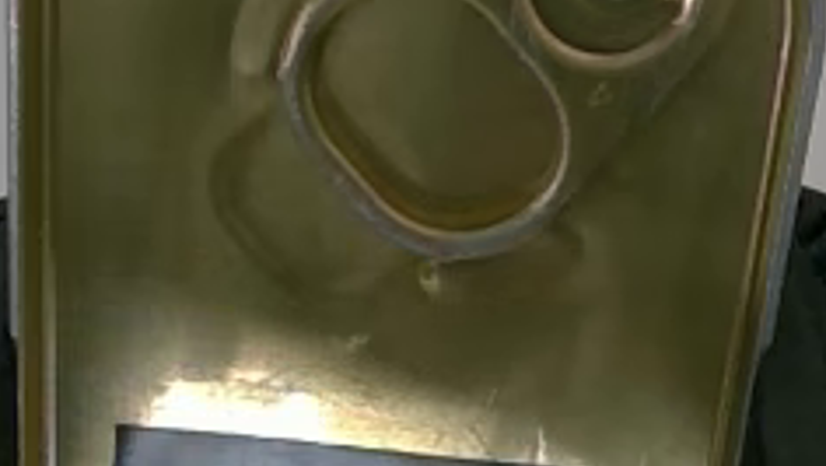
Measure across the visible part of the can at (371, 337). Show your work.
Real size ≈ 5.2 cm
Edge pixels: (16, 287), (747, 391)
Size in the image = √((747 - 16)² + (391 - 287)²) = 738 px
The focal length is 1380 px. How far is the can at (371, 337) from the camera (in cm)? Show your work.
Depth = focal length · real size / size in the image = 1380 · 5.2 / 738 = 9.7 cm
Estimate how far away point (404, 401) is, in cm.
9.8
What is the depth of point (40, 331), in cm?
9.7
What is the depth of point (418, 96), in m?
0.094
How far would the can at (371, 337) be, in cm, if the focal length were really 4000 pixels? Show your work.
Depth = focal length · real size / size in the image = 4000 · 5.2 / 738 = 28.2 cm
